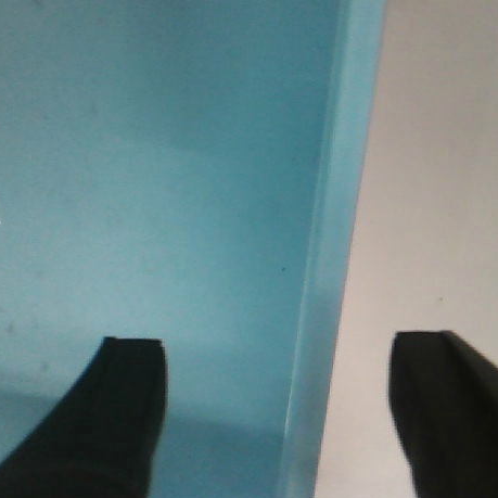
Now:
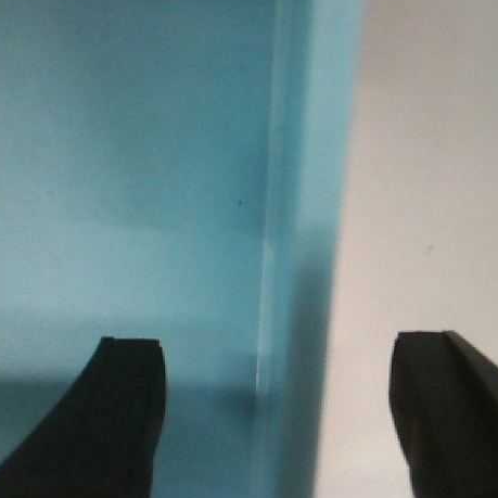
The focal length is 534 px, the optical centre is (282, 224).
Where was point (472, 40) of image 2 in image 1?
[482, 134]
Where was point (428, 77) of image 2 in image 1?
[443, 161]
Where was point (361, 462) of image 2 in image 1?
[372, 482]
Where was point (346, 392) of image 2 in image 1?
[362, 419]
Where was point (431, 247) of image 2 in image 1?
[441, 301]
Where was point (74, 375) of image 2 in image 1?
hidden
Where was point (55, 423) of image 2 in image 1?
on the gripper
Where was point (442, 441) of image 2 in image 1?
on the gripper
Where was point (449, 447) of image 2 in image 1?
on the gripper
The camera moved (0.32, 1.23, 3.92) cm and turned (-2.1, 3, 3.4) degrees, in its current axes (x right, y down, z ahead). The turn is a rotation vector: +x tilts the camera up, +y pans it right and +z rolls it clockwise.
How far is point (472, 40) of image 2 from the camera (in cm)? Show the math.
Same point in image 1: (482, 134)
Lens distortion: small
Corrected for the turn = (482, 134) rotated by (2.1, -3, -3.4) degrees = (446, 105)
Parallax in y = 105 − 40 = 65 px
Pixels from centre = 105 − 224 = -119 px
Depth = (focal length × move down − pixels from centre × move ahead) ÷ parallax = (534 × 1.23 − (-119) × 3.92) ÷ 65 = (656.82 − (-466.48)) ÷ 65 = 1123.3 ÷ 65 = 17.3 cm
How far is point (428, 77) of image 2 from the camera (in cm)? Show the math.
Same point in image 1: (443, 161)
Lens distortion: small
Corrected for the turn = (443, 161) rotated by (2.1, -3, -3.4) degrees = (409, 134)
Parallax in y = 134 − 77 = 57 px
Pixels from centre = 134 − 224 = -90 px
Depth = (focal length × move down − pixels from centre × move ahead) ÷ parallax = (534 × 1.23 − (-90) × 3.92) ÷ 57 = (656.82 − (-352.8)) ÷ 57 = 1009.62 ÷ 57 = 17.7 cm
